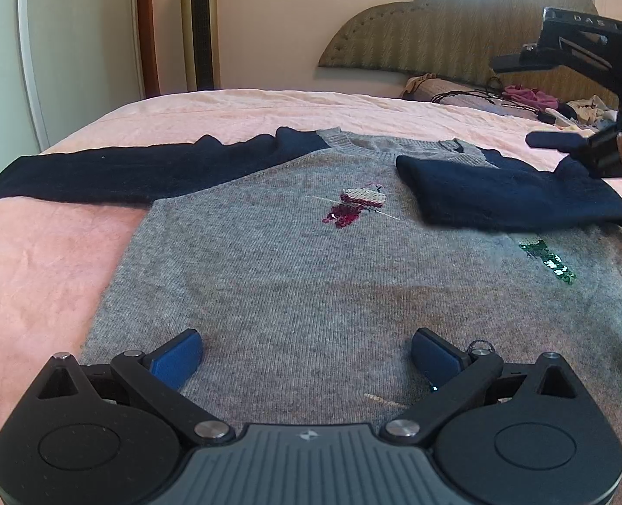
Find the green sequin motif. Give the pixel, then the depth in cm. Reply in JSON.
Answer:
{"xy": [550, 259], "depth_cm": 19.5}

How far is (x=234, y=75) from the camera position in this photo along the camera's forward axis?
1222 mm

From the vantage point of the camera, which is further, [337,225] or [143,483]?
[337,225]

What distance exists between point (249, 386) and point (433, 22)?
58.34 inches

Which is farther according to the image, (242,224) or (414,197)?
(414,197)

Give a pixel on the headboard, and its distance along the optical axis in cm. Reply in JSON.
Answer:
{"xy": [456, 40], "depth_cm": 108.3}

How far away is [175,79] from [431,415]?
1548 millimetres

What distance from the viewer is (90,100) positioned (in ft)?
2.680

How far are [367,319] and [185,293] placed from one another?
0.095 meters

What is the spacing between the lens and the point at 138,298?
0.156m

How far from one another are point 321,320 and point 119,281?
116mm

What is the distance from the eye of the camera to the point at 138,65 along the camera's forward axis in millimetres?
1101

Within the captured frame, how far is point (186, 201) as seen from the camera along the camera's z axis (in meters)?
0.231

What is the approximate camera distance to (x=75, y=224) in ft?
0.706

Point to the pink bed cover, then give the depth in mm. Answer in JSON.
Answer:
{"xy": [34, 266], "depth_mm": 174}

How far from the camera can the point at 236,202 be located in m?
0.237

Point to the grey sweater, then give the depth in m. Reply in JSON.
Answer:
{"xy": [312, 279], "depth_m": 0.175}

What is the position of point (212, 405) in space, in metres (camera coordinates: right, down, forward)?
(-0.039, 0.061, 0.116)

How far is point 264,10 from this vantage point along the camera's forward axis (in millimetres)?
1049

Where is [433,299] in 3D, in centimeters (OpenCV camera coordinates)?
(6.6, 2.5, 16.6)

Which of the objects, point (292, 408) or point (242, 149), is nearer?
point (292, 408)
